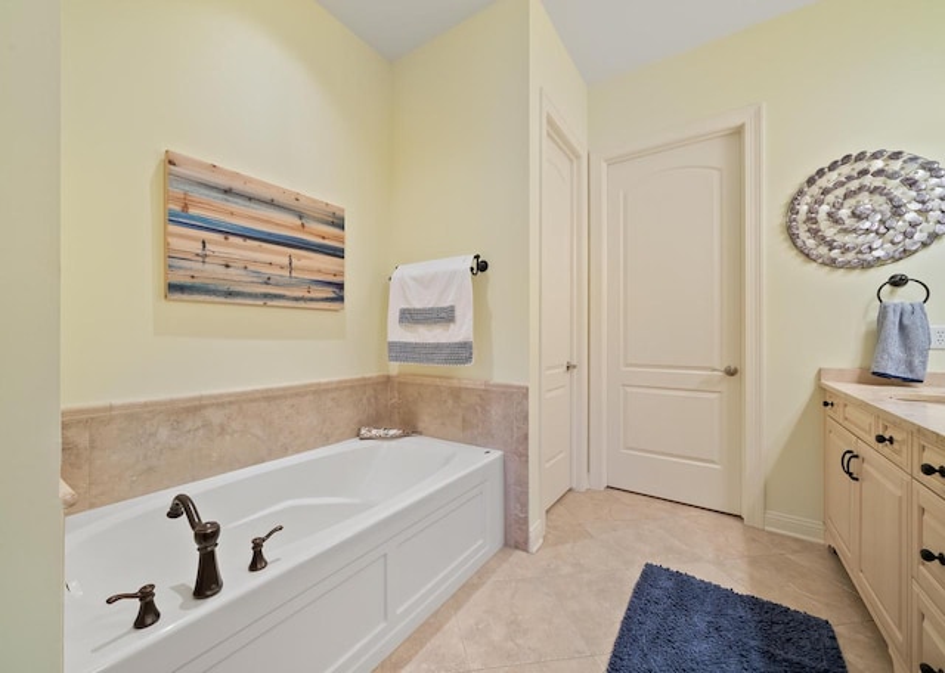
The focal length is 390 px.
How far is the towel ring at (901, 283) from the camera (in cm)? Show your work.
Edges: (876, 290), (930, 290)
Real span ≈ 24.4 cm
Span in pixels = 930 - 876 = 54 px
Depth = focal length · real span / span in pixels = 390 · 24.4 / 54 = 176.2 cm
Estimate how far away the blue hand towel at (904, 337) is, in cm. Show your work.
Edges: (902, 301), (902, 381)
Real span ≈ 34.9 cm
Span in pixels = 381 - 301 = 80 px
Depth = focal length · real span / span in pixels = 390 · 34.9 / 80 = 170.1 cm
